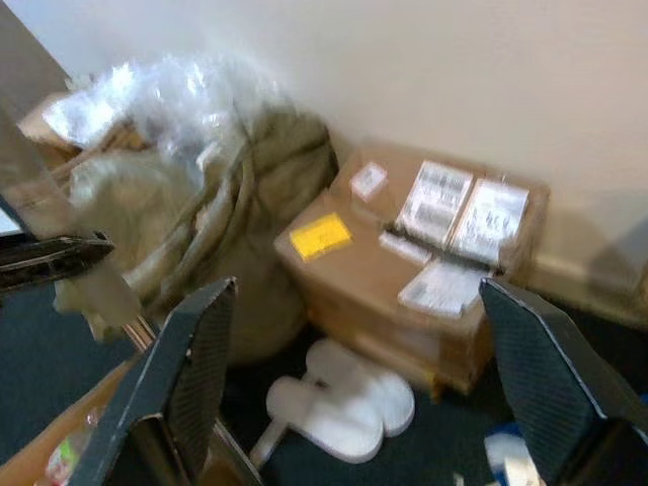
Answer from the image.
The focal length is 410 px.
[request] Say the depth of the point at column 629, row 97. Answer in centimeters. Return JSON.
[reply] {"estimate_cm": 49.6}
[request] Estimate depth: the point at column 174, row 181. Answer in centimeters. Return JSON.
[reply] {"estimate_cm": 86.8}
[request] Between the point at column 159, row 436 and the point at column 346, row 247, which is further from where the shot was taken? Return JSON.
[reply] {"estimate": "point at column 346, row 247"}
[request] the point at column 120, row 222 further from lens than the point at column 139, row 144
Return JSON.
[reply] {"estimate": false}
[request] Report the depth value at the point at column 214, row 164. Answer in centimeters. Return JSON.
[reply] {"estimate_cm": 77.7}
